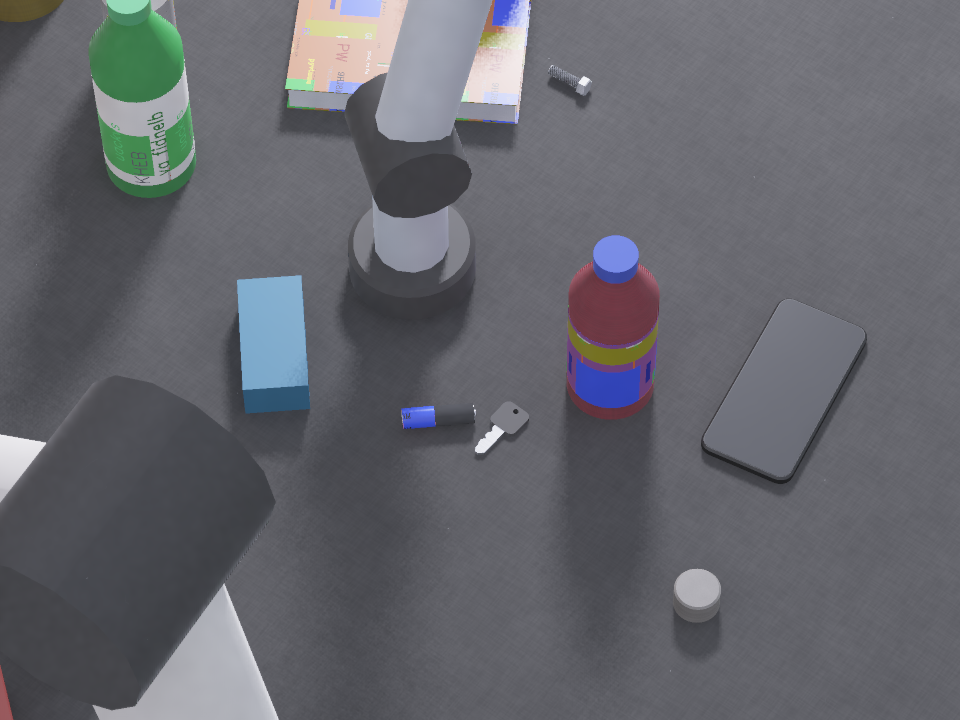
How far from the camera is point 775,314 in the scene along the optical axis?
8.173 ft

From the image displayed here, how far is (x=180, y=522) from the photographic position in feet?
4.995

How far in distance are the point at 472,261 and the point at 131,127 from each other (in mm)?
258

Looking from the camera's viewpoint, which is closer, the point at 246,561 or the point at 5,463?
the point at 5,463

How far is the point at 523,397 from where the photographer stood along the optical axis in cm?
246.4

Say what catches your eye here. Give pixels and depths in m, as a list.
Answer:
- cylinder (696, 595): 2.353 m
- bolt (571, 80): 2.606 m

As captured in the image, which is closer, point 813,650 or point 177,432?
point 177,432

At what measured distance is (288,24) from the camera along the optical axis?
2649 millimetres

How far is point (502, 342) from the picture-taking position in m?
2.490

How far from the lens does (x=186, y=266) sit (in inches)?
99.50

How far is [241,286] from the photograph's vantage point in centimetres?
248.1

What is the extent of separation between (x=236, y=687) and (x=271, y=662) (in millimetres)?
736

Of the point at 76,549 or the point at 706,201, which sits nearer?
the point at 76,549

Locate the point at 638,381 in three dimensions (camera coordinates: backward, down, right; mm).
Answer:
(-2423, 15, 108)

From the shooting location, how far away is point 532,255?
8.303 feet

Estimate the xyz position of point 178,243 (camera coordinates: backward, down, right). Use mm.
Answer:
(-2539, -83, -216)

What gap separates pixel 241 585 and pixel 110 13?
1.318ft

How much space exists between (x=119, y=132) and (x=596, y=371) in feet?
1.265
